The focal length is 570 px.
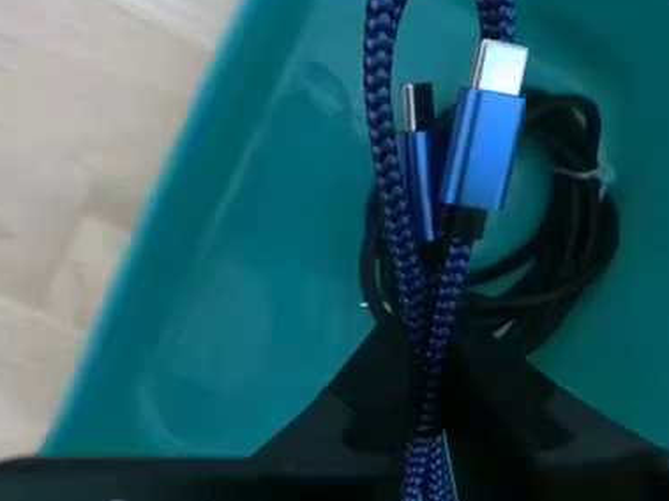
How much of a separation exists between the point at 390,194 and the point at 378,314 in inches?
3.54

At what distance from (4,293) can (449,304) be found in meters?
0.14

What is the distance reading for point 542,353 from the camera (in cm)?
18.3

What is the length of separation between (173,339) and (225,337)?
16mm

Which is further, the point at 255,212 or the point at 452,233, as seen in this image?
the point at 255,212

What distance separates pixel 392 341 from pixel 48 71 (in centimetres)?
13.4

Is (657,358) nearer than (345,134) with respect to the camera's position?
Yes

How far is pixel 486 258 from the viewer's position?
0.610ft

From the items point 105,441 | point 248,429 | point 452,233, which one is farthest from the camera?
point 248,429

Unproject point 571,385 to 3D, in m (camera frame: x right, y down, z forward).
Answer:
(0.072, 0.041, 0.170)

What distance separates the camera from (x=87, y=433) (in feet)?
0.50

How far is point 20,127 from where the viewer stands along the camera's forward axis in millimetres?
167

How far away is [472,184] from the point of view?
89 mm

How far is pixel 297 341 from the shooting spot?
187 mm

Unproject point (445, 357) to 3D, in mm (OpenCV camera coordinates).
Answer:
(17, 17, 89)

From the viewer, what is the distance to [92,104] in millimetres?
168

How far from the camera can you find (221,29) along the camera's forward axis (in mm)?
167
